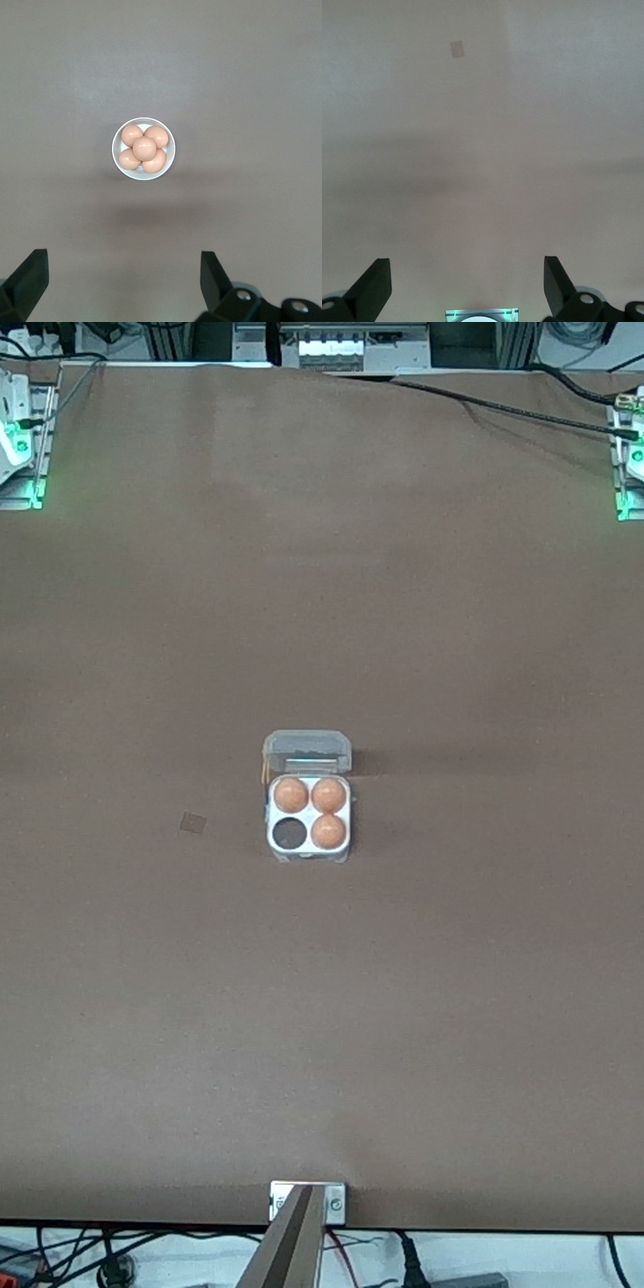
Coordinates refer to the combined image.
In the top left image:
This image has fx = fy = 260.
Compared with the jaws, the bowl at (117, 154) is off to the left.
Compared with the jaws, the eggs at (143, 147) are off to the right.
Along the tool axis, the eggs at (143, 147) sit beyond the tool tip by 31.6 cm.
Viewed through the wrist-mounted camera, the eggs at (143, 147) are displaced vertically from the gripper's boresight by 5.0 cm up.
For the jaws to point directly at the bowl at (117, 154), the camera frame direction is up.
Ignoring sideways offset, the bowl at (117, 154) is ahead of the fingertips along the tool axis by 34.9 cm.
